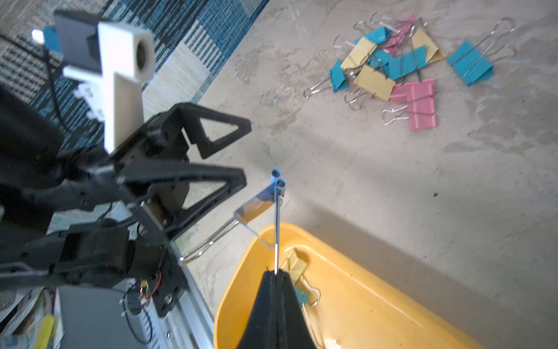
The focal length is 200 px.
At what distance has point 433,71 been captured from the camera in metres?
0.281

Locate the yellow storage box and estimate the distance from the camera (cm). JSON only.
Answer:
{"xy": [377, 305], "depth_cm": 21.4}

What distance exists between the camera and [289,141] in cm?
36.1

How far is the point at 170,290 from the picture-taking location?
354mm

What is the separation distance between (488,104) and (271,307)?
1.071 feet

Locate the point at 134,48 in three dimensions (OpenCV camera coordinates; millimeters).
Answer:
(-97, -79, 134)

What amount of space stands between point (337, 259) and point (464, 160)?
186 mm

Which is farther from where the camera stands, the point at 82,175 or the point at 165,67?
the point at 165,67

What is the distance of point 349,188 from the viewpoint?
0.908ft

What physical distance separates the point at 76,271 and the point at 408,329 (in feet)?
1.367

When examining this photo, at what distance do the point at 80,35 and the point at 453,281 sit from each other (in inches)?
14.51

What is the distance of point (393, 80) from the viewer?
0.931 feet

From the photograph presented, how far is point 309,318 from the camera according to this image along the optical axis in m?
0.240

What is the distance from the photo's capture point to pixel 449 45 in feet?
0.931

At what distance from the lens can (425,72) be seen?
28.6 centimetres

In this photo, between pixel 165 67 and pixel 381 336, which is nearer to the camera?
pixel 381 336

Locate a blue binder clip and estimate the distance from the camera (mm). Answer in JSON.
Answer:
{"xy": [275, 184], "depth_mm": 129}

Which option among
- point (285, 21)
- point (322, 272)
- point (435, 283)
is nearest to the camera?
point (435, 283)

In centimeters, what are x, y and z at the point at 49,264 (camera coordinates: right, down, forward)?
(-29.7, 11.3, 25.7)
